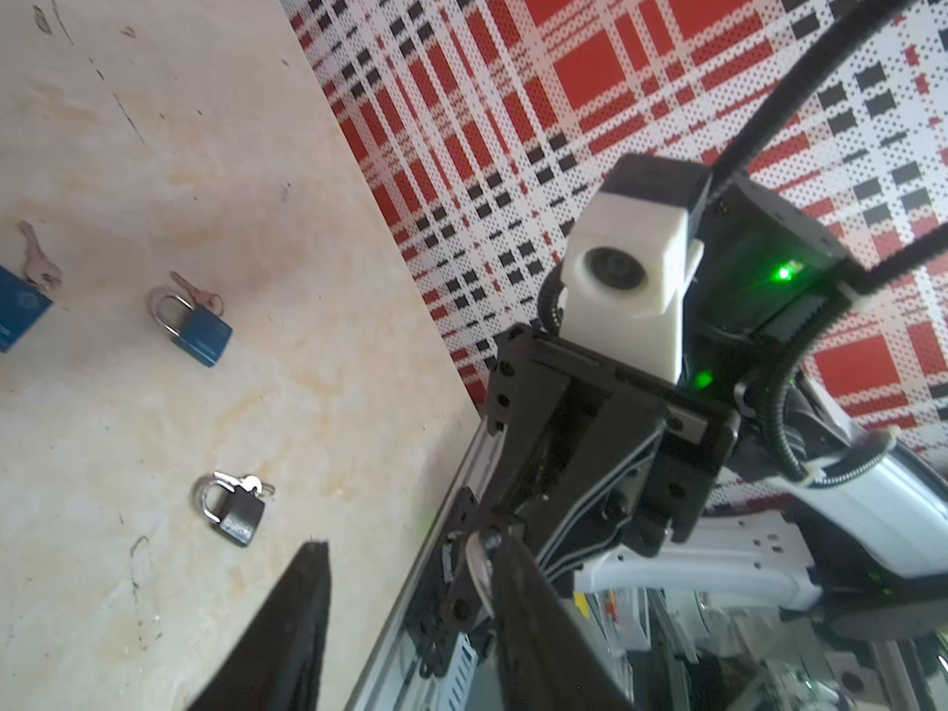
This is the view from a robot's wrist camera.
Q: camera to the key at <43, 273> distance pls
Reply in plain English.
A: The key at <43, 273> sits about 28.4 cm away.
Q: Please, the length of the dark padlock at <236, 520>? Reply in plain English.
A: Roughly 4.7 cm at its longest.
